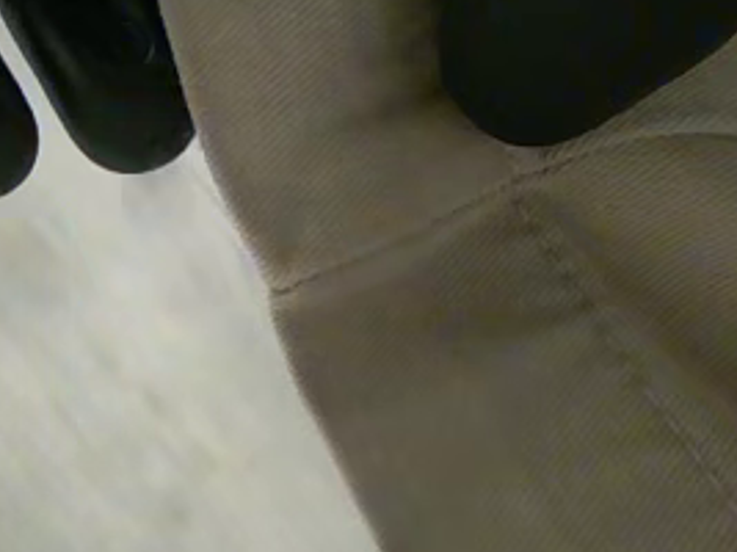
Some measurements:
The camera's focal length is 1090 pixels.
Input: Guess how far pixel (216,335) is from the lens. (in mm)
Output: 850mm
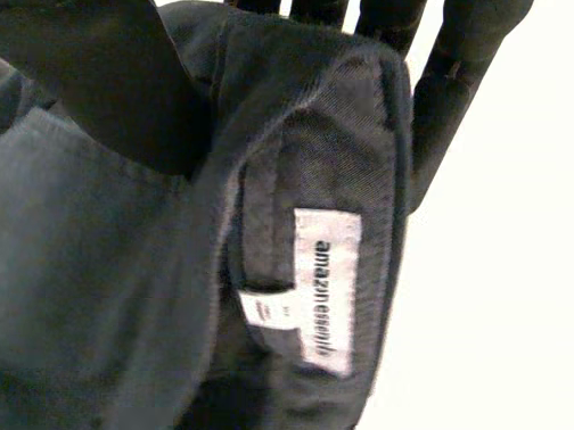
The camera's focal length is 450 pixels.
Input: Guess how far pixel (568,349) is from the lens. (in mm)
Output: 605mm
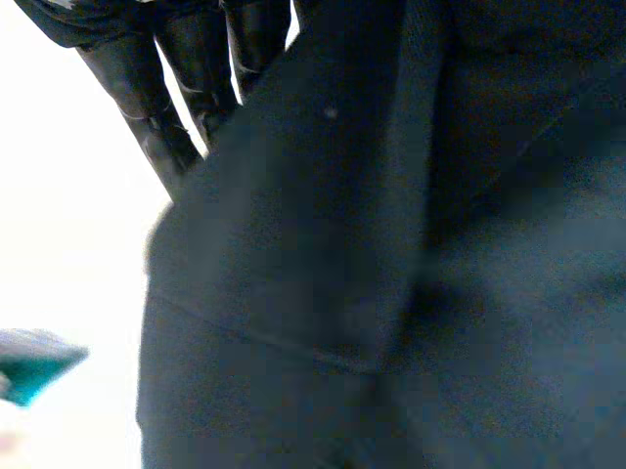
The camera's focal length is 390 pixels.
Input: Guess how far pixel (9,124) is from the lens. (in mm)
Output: 418mm
